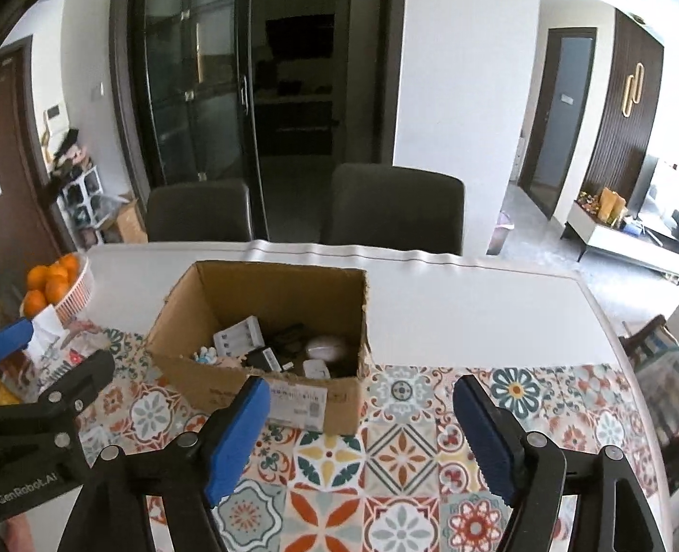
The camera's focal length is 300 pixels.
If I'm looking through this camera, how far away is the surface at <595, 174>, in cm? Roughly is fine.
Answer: I'd say 172 cm.
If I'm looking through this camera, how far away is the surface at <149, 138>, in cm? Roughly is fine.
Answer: I'd say 140 cm.
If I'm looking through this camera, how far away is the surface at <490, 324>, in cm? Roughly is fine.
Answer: I'd say 48 cm.
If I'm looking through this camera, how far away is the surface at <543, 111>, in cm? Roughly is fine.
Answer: I'd say 244 cm.
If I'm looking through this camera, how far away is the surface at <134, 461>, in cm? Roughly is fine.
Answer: I'd say 6 cm.
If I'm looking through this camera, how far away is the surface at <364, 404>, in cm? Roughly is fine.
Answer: I'd say 37 cm.
